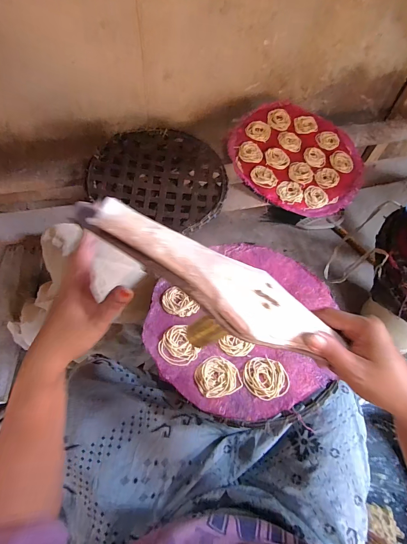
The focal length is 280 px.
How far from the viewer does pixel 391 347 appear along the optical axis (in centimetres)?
25.3

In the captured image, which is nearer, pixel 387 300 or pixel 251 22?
pixel 387 300

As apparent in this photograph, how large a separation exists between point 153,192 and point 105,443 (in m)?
0.558

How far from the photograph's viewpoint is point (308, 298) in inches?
21.75

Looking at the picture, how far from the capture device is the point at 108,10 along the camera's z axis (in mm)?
740

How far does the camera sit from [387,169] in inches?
34.33

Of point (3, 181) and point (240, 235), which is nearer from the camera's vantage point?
point (3, 181)

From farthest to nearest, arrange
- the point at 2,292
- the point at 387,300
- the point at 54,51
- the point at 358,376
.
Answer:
1. the point at 2,292
2. the point at 54,51
3. the point at 387,300
4. the point at 358,376

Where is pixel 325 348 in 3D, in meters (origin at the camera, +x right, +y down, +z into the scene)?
(0.106, 0.066, 0.244)

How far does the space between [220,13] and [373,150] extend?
2.878ft

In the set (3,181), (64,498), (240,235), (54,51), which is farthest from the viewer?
(240,235)

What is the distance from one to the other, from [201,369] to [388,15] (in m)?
1.162

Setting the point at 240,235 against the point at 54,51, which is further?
the point at 240,235

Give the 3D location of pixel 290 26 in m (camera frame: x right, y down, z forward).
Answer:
(0.250, -0.704, 0.838)

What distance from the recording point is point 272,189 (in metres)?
0.774

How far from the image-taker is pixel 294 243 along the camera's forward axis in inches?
44.47

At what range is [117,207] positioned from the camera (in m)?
0.202

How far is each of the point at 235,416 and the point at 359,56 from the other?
1177 mm

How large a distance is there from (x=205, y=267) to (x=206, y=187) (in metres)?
0.568

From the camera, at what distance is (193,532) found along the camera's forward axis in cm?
28.9

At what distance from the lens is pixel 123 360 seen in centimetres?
71.1

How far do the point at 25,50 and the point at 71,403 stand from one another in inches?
35.46

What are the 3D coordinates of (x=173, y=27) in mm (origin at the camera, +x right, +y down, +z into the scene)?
(-81, -656, 789)
